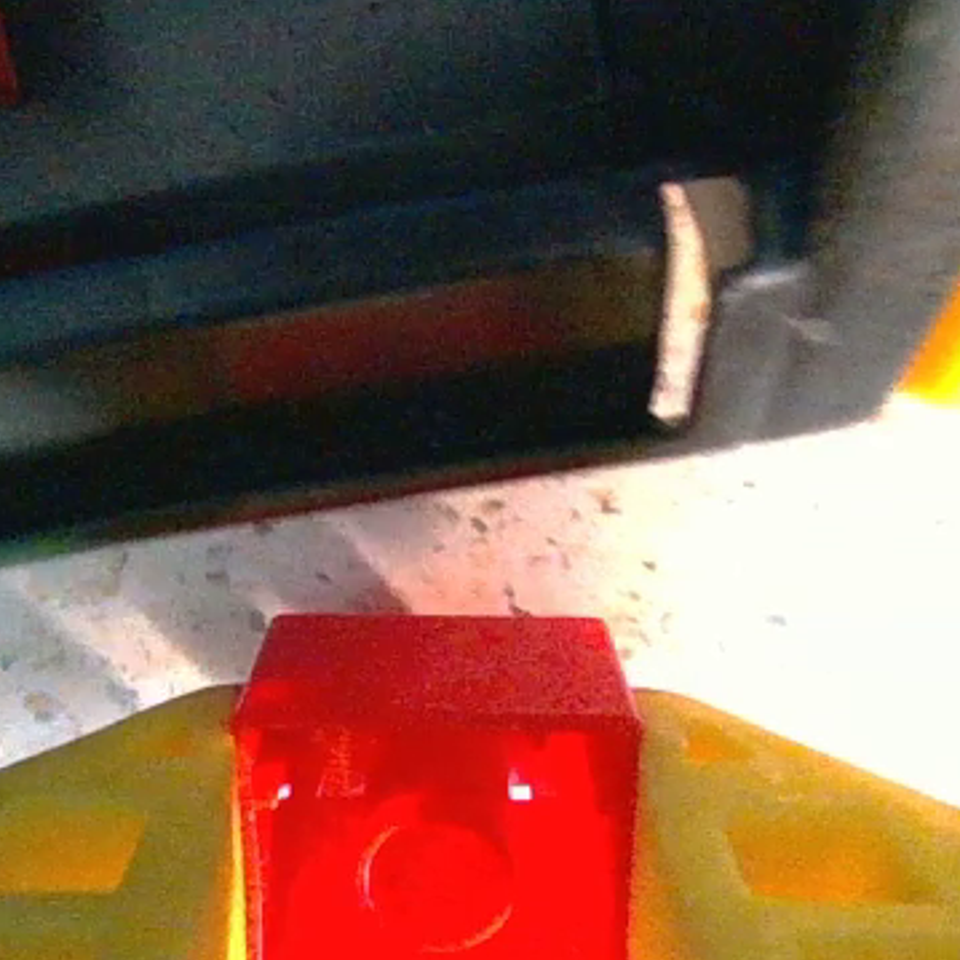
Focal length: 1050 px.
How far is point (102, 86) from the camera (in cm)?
9.7
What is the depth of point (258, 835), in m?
0.07
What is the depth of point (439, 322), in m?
0.06
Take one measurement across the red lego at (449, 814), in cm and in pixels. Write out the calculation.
Physical size: about 2.6 cm
Opposite edges: (239, 814), (635, 814)
Apparent size = 635 - 239 = 396 px
